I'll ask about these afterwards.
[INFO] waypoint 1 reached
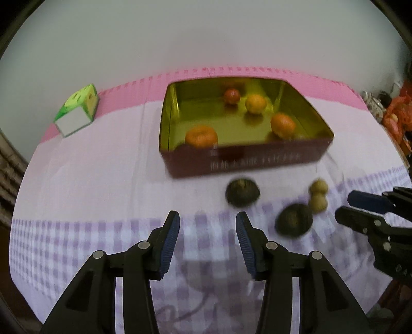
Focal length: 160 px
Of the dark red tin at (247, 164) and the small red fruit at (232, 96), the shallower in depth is the dark red tin.
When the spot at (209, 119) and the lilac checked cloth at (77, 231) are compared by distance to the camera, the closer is the lilac checked cloth at (77, 231).
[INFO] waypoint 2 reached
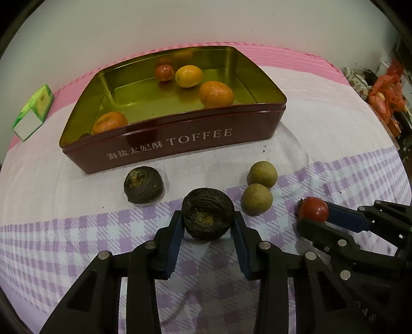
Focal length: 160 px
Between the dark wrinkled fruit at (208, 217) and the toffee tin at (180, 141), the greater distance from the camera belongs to the toffee tin.
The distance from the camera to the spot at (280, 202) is 133 mm.
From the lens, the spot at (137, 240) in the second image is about 115 mm away.
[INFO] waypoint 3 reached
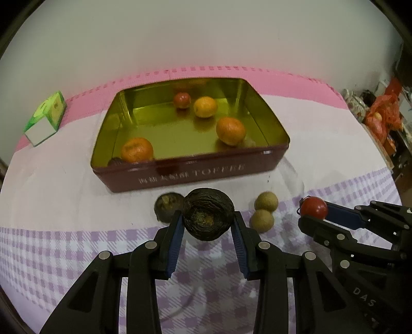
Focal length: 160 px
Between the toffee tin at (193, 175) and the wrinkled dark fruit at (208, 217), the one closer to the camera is the wrinkled dark fruit.
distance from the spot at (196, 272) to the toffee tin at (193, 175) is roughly 104 mm
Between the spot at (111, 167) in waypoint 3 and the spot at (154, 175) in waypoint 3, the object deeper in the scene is the spot at (154, 175) in waypoint 3.
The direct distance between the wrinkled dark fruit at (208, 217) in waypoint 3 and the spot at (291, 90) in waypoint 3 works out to 419 mm.
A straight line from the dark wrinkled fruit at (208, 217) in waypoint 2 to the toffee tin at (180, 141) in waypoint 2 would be 72 mm long.
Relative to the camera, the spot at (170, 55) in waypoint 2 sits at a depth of 199 mm.
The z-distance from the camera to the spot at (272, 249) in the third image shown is 72 mm.
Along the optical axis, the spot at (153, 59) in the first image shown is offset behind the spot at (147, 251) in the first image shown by 266 mm.
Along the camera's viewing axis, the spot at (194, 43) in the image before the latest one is 311 mm out.
